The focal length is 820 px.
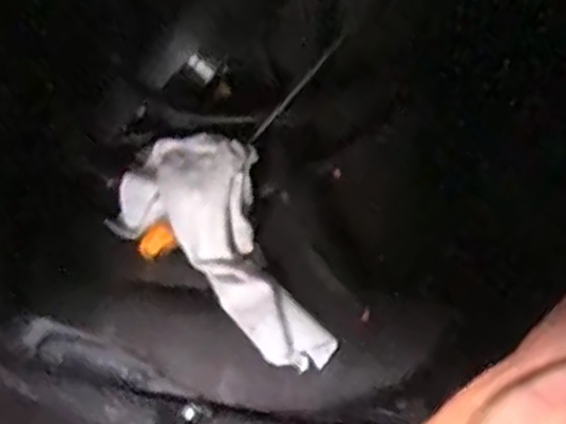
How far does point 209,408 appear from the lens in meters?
0.976

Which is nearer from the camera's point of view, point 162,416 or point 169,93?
point 169,93

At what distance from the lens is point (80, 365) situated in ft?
2.748

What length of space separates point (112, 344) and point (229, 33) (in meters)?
0.340

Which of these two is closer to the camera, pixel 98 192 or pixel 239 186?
pixel 239 186

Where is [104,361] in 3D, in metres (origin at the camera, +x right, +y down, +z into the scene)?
(-0.186, 0.155, 0.835)

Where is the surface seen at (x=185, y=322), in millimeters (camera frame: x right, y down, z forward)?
(-101, 115, 841)

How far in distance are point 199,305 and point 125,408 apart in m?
0.188

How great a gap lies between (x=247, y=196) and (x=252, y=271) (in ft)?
0.234

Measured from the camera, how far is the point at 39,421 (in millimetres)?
724

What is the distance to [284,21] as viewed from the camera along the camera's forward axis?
89.3 centimetres

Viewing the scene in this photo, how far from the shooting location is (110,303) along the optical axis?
827mm

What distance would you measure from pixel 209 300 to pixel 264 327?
0.315 ft

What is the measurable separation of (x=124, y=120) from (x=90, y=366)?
254mm

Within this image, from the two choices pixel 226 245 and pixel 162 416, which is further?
pixel 162 416

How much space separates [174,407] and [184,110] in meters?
0.352

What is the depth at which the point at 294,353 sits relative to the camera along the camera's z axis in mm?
746

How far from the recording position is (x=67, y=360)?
830mm

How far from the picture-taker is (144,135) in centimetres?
85.0

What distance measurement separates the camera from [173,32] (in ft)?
2.741

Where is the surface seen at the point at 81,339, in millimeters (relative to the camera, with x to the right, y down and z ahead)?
(-204, 129, 817)
